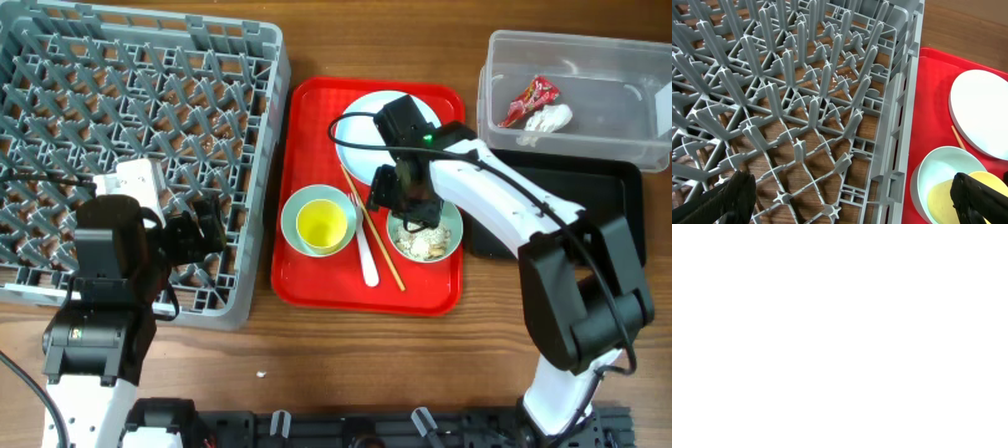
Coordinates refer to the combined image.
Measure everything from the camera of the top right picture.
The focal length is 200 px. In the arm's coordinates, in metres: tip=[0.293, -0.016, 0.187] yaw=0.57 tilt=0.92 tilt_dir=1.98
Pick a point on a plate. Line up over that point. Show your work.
Plate: pixel (993, 112)
Spot straight below the gripper: (822, 199)
Error right in the image ~ 0.325 m
Error up in the image ~ 0.162 m
Image right, in the arm's axes = (cos(yaw), sin(yaw)) = (cos(0.57), sin(0.57)) = (0.842, 0.540)
Image up, in the arm's axes = (-sin(yaw), cos(yaw)) = (-0.540, 0.842)
Move = error right * image right + error up * image up = 0.325 * (0.842, 0.540) + 0.162 * (-0.540, 0.842) = (0.186, 0.312) m
New position = tip + move = (0.293, -0.016) + (0.186, 0.312) = (0.479, 0.296) m
Distance to move = sqrt(0.186**2 + 0.312**2) = 0.363 m
Lined up already (within 0.02 m)? 0.363 >= 0.02, so no
